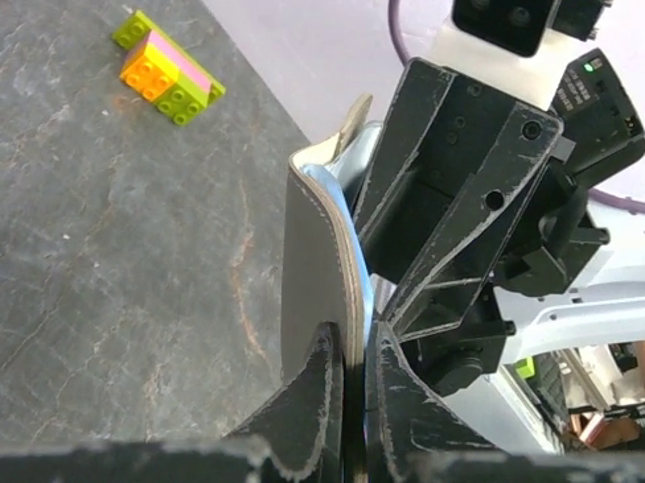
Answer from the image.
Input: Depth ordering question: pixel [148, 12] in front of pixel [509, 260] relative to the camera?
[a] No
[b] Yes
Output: a
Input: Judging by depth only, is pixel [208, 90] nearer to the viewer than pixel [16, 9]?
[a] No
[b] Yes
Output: a
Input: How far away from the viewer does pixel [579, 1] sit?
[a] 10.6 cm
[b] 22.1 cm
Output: b
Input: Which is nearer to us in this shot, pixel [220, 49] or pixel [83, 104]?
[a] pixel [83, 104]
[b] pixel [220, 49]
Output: a
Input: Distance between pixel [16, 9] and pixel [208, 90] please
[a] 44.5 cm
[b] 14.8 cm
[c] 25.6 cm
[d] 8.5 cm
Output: b
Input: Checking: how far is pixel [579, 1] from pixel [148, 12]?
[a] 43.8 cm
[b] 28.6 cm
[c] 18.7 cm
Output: a
